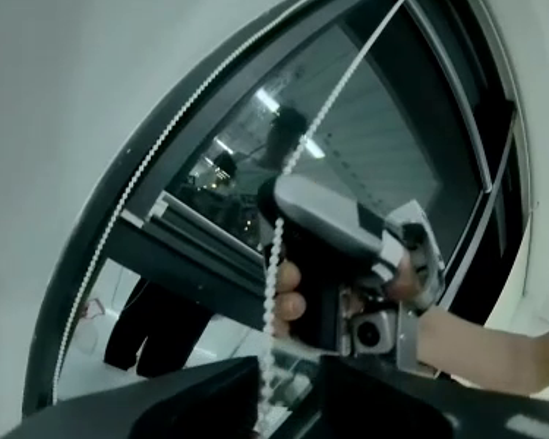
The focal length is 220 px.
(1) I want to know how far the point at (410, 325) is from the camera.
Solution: 121 mm
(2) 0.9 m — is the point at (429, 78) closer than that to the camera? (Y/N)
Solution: Y
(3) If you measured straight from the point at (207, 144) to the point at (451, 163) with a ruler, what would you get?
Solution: 708 mm
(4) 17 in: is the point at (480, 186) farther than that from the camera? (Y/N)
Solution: Y
